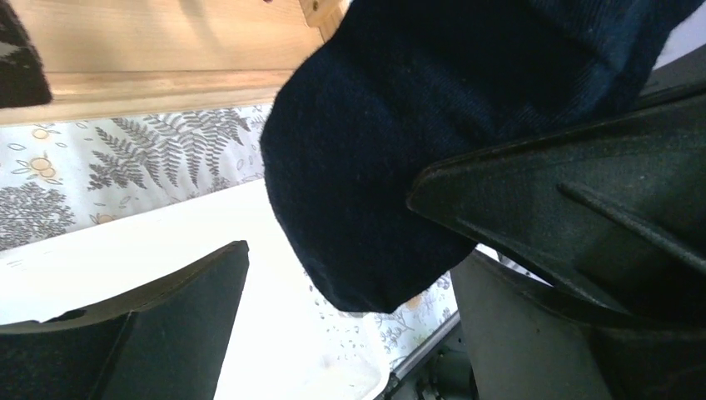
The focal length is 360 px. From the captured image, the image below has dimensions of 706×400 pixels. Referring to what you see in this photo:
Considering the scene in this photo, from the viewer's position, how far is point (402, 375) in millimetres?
437

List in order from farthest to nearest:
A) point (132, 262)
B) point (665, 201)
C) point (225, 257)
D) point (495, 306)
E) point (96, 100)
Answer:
1. point (132, 262)
2. point (96, 100)
3. point (225, 257)
4. point (495, 306)
5. point (665, 201)

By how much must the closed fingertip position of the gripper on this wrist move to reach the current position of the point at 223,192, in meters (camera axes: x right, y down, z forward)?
(-0.095, -0.027, 0.115)

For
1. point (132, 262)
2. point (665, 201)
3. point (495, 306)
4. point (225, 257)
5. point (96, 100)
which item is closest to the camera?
point (665, 201)

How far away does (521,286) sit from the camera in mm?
95

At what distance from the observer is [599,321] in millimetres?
70

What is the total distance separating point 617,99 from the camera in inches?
3.08

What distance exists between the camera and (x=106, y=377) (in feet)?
0.208

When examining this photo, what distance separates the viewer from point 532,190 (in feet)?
0.273

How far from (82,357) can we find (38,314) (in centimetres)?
26.4

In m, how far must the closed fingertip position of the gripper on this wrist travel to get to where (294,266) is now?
0.241

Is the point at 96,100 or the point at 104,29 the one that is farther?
the point at 104,29

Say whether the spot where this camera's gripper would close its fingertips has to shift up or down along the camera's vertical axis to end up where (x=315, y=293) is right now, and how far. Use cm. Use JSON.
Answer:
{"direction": "down", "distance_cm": 7.6}

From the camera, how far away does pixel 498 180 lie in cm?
8.4

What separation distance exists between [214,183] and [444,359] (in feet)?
1.150

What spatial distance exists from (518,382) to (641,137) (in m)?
0.062

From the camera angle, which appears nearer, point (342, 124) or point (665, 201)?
point (665, 201)

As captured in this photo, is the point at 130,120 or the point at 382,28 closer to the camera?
the point at 382,28

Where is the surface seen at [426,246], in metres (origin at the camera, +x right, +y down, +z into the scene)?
(0.022, 0.013, 0.109)

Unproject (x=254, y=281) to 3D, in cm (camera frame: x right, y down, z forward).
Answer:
(-9.8, 7.5, 34.8)

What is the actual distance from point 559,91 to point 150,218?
0.777 ft

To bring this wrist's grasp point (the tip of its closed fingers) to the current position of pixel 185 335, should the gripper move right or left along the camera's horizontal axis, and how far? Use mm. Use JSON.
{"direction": "left", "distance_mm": 42}

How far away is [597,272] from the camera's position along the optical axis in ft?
0.298

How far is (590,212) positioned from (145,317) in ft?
0.335

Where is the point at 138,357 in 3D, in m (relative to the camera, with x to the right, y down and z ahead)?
(-0.044, 0.031, 0.073)

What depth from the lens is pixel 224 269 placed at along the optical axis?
4.73 inches
